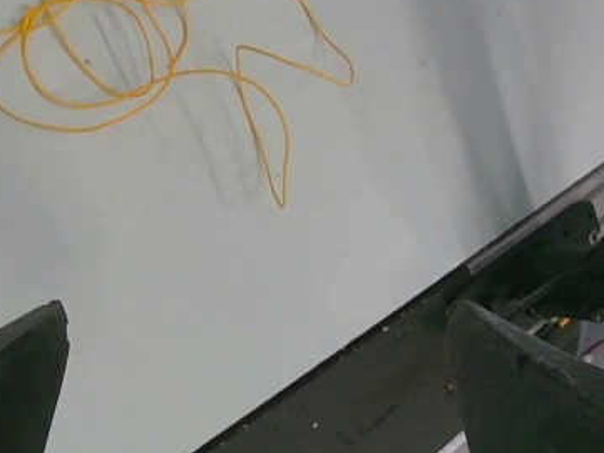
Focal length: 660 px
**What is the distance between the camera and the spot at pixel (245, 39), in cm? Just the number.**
43.9

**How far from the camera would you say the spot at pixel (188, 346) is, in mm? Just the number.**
415

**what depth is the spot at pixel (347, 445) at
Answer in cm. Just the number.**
48.0

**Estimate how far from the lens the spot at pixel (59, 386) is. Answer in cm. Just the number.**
14.2

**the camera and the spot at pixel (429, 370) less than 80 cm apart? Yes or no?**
Yes.

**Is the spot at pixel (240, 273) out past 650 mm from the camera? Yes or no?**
No.

